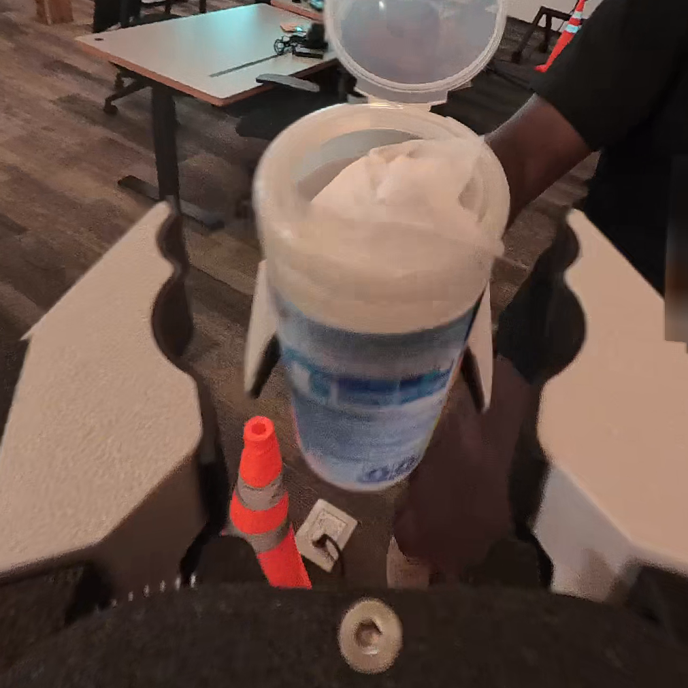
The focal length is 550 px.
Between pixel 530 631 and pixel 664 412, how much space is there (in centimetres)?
3.9

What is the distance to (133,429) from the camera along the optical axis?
0.078m

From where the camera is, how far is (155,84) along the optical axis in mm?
2068

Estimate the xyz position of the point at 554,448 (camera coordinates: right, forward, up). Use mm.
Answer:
(28, 73, -13)

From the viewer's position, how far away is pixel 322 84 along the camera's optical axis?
245.3cm

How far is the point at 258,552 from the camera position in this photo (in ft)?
3.520

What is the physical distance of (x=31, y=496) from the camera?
0.071 meters

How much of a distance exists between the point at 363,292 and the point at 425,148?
53mm

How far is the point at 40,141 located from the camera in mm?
2731

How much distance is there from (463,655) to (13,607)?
0.045 metres

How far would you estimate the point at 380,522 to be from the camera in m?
1.604

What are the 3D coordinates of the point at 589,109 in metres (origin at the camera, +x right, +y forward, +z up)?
(0.234, 0.476, 0.224)

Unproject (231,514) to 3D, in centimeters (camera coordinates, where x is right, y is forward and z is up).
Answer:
(-19.4, 105.1, -28.6)

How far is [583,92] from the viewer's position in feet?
1.551

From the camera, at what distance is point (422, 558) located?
119.3 cm

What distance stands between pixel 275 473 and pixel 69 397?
0.909 metres
